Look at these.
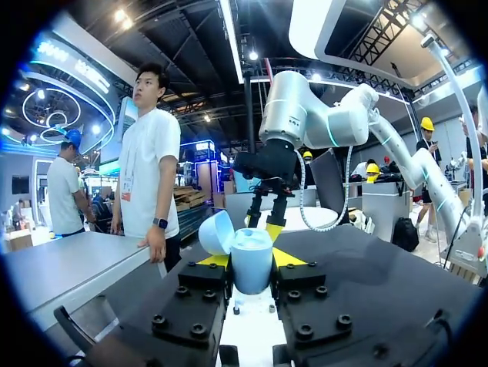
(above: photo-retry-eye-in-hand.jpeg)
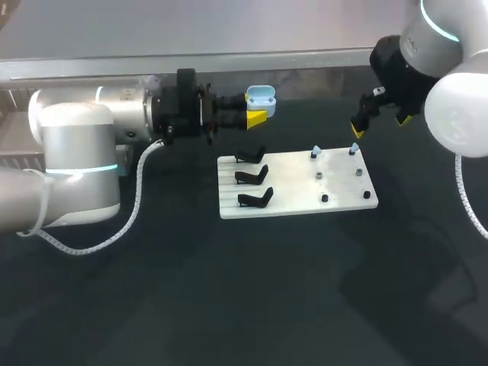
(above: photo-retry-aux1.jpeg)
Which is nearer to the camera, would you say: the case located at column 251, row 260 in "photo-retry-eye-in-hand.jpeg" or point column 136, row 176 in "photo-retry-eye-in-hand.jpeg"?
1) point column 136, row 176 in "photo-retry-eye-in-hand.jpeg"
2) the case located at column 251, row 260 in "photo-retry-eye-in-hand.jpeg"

2) the case located at column 251, row 260 in "photo-retry-eye-in-hand.jpeg"

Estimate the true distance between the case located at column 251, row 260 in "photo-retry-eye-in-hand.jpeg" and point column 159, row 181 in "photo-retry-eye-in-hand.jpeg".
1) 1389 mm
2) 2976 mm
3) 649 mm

3) 649 mm

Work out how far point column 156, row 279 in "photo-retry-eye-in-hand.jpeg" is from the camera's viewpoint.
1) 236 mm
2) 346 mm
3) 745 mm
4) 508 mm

4) 508 mm

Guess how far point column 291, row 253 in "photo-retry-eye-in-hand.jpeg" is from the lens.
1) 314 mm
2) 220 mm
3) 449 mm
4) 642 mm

3) 449 mm

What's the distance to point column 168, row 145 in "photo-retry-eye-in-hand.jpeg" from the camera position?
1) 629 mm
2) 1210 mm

1) 629 mm

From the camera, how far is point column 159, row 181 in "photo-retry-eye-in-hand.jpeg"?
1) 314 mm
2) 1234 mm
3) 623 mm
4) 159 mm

3) 623 mm

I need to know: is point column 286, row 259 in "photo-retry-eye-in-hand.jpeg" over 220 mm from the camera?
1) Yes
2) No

2) No

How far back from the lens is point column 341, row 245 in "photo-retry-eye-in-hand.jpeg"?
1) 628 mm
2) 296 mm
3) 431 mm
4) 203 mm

3) 431 mm

